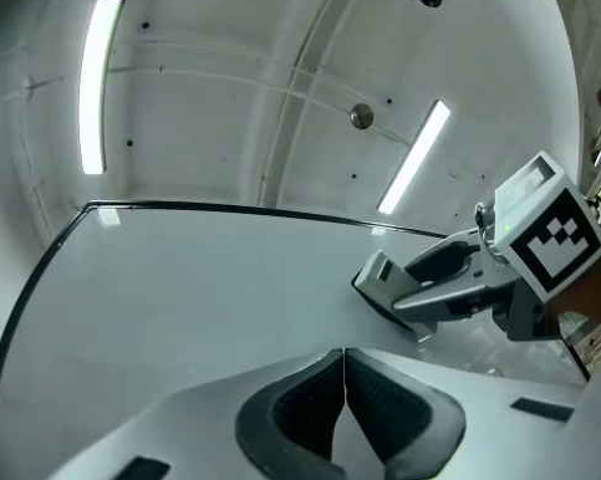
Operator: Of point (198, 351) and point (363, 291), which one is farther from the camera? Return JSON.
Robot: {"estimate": "point (363, 291)"}
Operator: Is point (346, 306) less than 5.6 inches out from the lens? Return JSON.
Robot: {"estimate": false}
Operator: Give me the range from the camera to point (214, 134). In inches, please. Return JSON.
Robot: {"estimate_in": 64.8}
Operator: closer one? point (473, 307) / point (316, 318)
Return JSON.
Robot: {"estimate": "point (473, 307)"}
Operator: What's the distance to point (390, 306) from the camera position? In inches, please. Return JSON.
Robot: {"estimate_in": 7.0}
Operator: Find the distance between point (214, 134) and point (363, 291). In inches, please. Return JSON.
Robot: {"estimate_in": 78.6}
